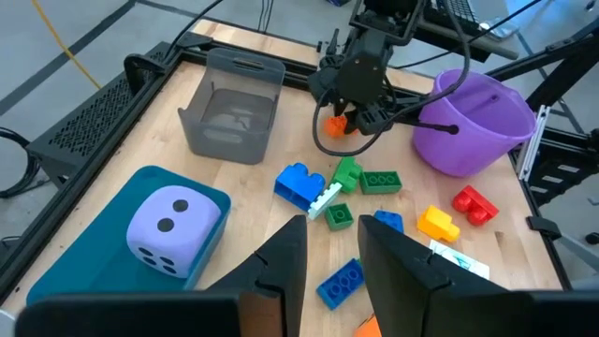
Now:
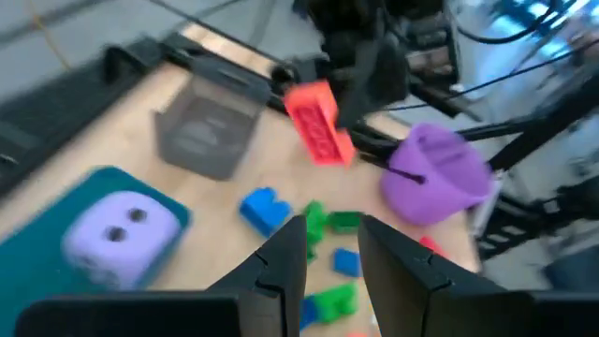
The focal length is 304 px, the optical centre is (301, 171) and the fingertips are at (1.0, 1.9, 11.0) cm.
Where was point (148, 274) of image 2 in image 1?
[200, 258]
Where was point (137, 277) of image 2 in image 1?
[190, 261]
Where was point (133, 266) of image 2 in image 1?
[185, 252]
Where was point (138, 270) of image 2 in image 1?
[191, 254]
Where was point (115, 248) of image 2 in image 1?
[166, 237]
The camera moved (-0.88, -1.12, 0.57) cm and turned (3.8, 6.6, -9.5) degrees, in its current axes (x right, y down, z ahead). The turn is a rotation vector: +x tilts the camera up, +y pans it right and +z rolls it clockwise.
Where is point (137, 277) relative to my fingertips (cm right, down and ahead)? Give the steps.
In image 1: (190, 261)
Lens distortion: small, but the point shifts too little to triangulate reliably
Depth: about 29.6 cm
Right of the camera: about -16.2 cm
Down from the camera: about 10.4 cm
From the fingertips = (right, down, depth) - fingertips = (-16.2, 10.4, 29.6) - (1.0, 1.9, 11.0) = (-17.2, 8.5, 18.6) cm
Between the fingers? no
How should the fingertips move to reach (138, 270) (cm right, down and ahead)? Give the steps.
In image 1: (191, 254)
Lens distortion: small
Without the rotation = (191, 254) rotated by (-3.8, -6.6, 9.5) degrees = (132, 257)
Shift in y = 257 - 270 = -13 px
Pixels from centre = 257 - 171 = 86 px
Depth = (focal length * move down - pixels from centre * move ahead) / shift = (304 * (-1.12) - 86 * 0.57) / (-13) = (-340.48 - 49.02) / (-13) = -389.5 / (-13) = 30.0 cm
Right of the camera: about -16.3 cm
Down from the camera: about 9.8 cm
From the fingertips = (right, down, depth) - fingertips = (-16.3, 9.8, 30.0) - (1.0, 1.9, 11.0) = (-17.3, 7.9, 19.0) cm
Between the fingers? no
